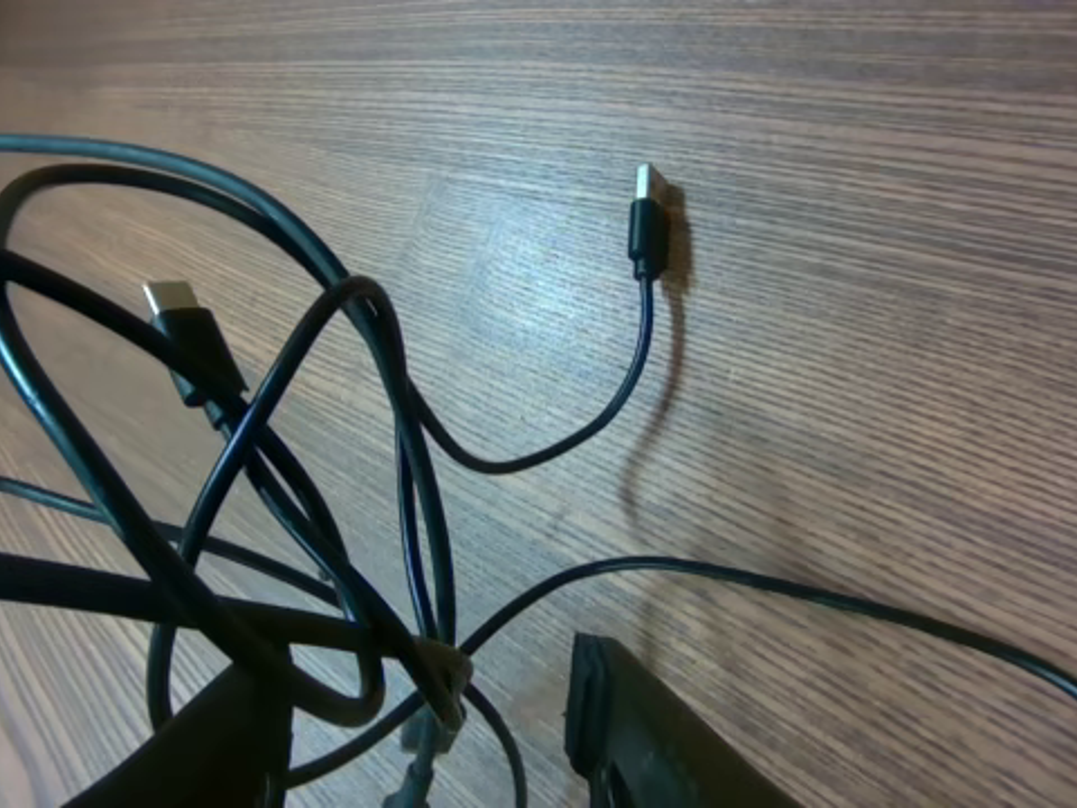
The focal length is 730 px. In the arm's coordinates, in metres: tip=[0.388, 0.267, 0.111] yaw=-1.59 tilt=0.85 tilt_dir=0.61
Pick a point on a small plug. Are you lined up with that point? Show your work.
Small plug: pixel (651, 200)
Where the gripper would land if it went straight down: (697, 622)
Offset right in the image ≈ -0.002 m
Offset up in the image ≈ 0.119 m
Image right, in the arm's axes = (cos(yaw), sin(yaw)) = (cos(-1.59), sin(-1.59)) = (-0.019, -1.000)
Image up, in the arm's axes = (-sin(yaw), cos(yaw)) = (1.000, -0.019)
Move = offset right * image right + offset up * image up = -0.002 * (-0.019, -1.000) + 0.119 * (1.000, -0.019) = (0.119, 0.000) m
Goal = tip + move = (0.388, 0.267) + (0.119, 0.000) = (0.507, 0.267) m
Length of the move = sqrt(0.119^2 + 0.000^2) = 0.119 m
Lined up (within 0.02 m)? 0.119 >= 0.02, so no
